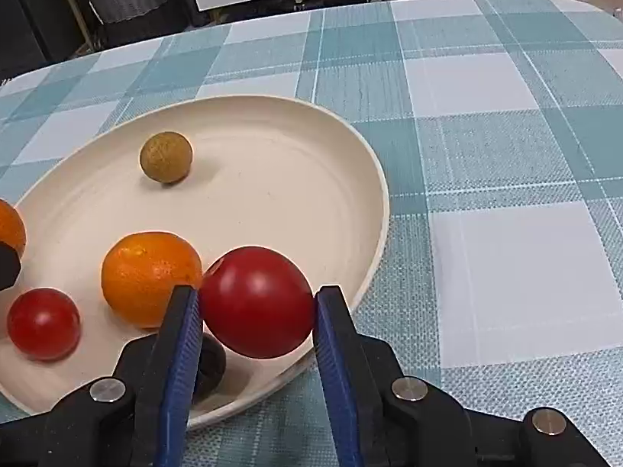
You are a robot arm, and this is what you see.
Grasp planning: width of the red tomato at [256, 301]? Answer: About 0.032 m.
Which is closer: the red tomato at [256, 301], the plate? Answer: The red tomato is closer.
